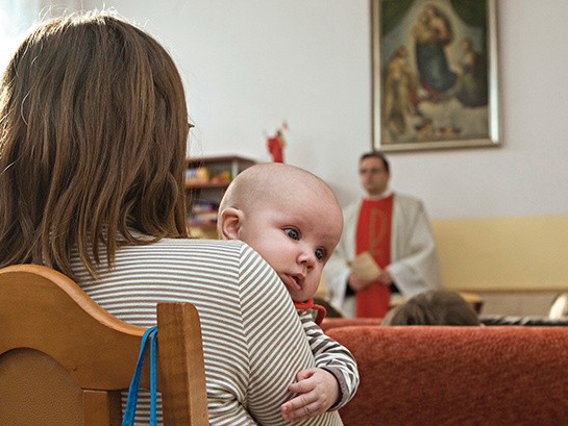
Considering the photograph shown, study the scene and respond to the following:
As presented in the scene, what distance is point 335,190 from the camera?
8.53 meters

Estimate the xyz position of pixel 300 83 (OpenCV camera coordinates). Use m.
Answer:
(0.14, -1.12, 8.77)

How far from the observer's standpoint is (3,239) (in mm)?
1433

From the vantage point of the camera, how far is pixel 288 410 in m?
1.33

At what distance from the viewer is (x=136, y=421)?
1286 mm

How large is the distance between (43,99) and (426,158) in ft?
23.1

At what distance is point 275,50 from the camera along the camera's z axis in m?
8.90

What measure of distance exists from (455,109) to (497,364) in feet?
20.1

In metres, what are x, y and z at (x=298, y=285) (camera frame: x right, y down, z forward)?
(0.02, 0.12, 1.61)

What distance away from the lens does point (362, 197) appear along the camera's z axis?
26.5 ft

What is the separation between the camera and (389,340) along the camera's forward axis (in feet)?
7.62

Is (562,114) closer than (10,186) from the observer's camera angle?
No

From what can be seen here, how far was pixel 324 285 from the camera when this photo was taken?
819cm

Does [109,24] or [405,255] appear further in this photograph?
[405,255]

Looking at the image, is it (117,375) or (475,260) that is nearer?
(117,375)

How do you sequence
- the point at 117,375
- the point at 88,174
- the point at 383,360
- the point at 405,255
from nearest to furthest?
1. the point at 117,375
2. the point at 88,174
3. the point at 383,360
4. the point at 405,255

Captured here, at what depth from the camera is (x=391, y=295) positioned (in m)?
7.73

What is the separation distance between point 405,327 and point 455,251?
19.4 ft

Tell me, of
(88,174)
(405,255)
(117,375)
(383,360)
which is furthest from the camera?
(405,255)

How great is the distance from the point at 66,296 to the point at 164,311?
0.16m

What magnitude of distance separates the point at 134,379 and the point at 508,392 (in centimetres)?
131

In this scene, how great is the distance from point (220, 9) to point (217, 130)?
1.10 meters

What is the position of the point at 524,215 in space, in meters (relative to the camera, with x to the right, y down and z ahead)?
(1.90, 0.02, 8.03)
